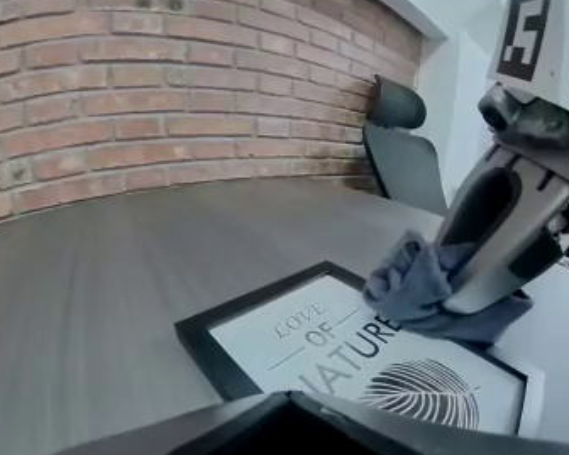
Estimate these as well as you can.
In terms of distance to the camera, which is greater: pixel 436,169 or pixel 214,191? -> Pixel 436,169
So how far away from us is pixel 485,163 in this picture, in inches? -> Approx. 6.2 inches
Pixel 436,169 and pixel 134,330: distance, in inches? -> Approx. 46.9 inches
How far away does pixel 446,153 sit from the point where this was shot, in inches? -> Approx. 41.9 inches
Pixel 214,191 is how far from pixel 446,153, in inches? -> Approx. 41.4 inches
